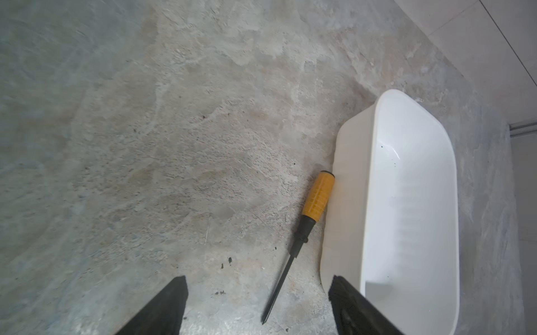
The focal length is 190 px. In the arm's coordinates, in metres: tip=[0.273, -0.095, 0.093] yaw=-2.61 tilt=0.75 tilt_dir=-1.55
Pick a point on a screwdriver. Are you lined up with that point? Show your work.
Screwdriver: at (321, 190)
Spot straight below the gripper: (220, 248)
Error right in the picture ~ 0.106 m
Error up in the picture ~ 0.052 m
Picture right, in the arm's axes = (cos(yaw), sin(yaw)) = (cos(-2.61), sin(-2.61)) = (-0.862, -0.507)
Picture up, in the arm's axes = (-sin(yaw), cos(yaw)) = (0.507, -0.862)
Move = error right * picture right + error up * picture up = 0.106 * (-0.862, -0.507) + 0.052 * (0.507, -0.862) = (-0.065, -0.099) m
Target = tip + move = (0.273, -0.095) + (-0.065, -0.099) = (0.208, -0.194) m
Length of the move = sqrt((-0.065)**2 + (-0.099)**2) = 0.118 m
Lined up (within 0.02 m)? 0.118 >= 0.02, so no
